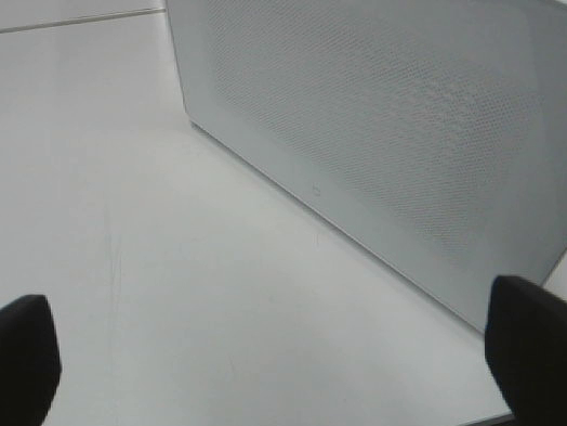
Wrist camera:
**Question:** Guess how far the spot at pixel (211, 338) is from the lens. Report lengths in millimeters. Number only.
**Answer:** 391

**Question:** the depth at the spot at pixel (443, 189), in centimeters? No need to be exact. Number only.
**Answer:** 33

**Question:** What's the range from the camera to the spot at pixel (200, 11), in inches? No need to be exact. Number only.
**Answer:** 16

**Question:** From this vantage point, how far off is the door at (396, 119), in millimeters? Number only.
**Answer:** 321

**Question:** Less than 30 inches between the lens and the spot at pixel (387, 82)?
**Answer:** Yes.

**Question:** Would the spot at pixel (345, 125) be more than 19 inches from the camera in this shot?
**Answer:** No.

